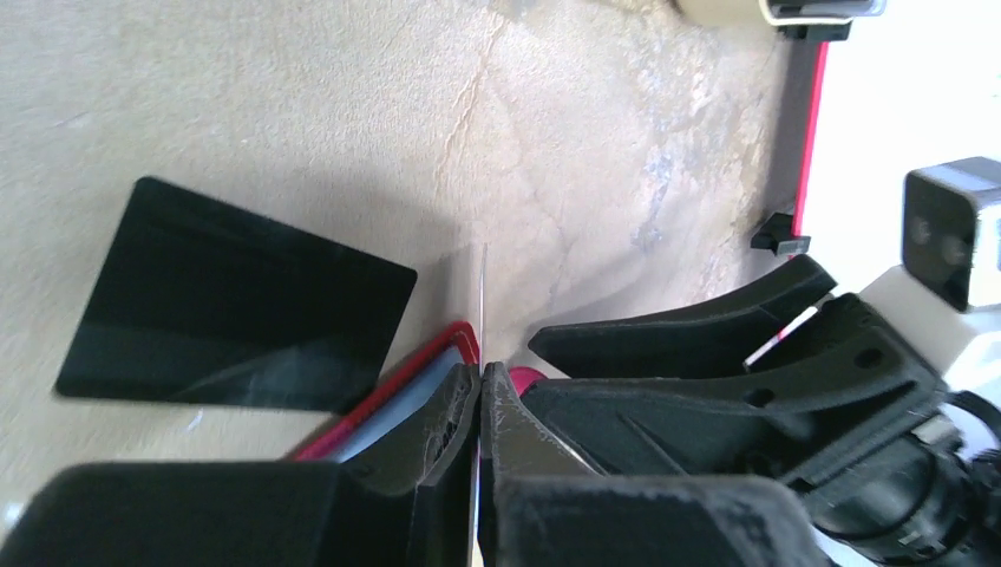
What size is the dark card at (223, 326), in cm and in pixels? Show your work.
Physical span ≈ 8.5 cm
Edges: (97, 282), (376, 381)
Span in the image = √((376 − 97)² + (381 − 282)²) = 296 px
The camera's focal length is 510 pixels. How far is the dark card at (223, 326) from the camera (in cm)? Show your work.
Depth = focal length × physical span / span in the image = 510 × 8.5 / 296 = 14.6 cm
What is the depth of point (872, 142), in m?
0.378
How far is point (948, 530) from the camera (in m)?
0.185
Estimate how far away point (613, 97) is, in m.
0.227
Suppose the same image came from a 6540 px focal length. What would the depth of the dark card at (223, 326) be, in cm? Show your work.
Depth = focal length × physical span / span in the image = 6540 × 8.5 / 296 = 187.8 cm
